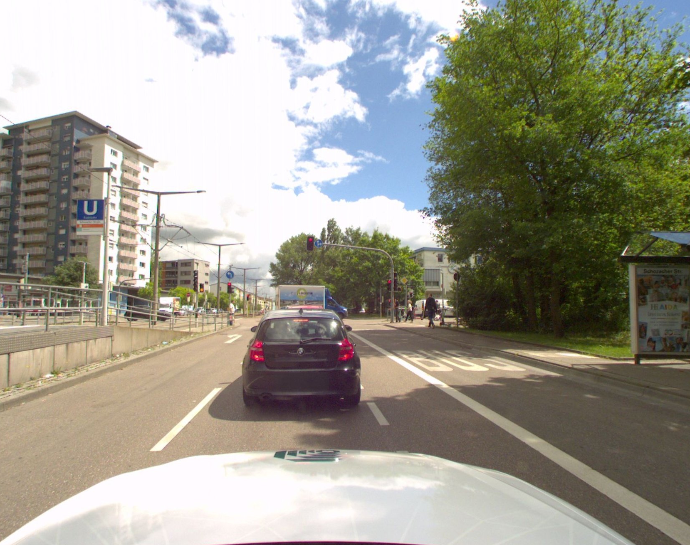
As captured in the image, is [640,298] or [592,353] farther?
[592,353]

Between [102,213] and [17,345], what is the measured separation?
14.7ft

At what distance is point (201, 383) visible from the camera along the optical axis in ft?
23.5

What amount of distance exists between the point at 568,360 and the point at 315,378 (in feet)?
23.3

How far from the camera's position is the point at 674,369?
8.67 meters

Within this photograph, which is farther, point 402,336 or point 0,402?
point 402,336

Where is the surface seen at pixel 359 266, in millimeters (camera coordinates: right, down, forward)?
(1970, -934, 68329)

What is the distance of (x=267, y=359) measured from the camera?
17.7 ft

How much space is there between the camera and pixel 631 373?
26.5 ft

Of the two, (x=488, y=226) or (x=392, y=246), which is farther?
(x=392, y=246)

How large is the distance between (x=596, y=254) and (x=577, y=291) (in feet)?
25.8

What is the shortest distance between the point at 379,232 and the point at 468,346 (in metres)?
48.3

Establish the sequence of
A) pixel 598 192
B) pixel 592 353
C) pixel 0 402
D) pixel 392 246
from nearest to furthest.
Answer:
pixel 0 402, pixel 592 353, pixel 598 192, pixel 392 246

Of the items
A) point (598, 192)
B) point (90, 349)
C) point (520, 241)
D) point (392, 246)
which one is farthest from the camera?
point (392, 246)

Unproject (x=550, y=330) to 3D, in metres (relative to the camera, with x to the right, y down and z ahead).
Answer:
(9.34, 2.70, 19.65)

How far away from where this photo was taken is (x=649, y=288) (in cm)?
982

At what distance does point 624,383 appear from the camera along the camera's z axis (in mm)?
7405

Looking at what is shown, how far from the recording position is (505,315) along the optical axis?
21.0m

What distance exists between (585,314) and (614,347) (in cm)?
806

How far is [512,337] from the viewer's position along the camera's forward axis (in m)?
15.5

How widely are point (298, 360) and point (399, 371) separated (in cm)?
400

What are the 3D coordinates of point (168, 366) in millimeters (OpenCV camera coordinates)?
(-4215, 2198, 9057)

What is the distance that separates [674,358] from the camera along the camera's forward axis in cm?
1027
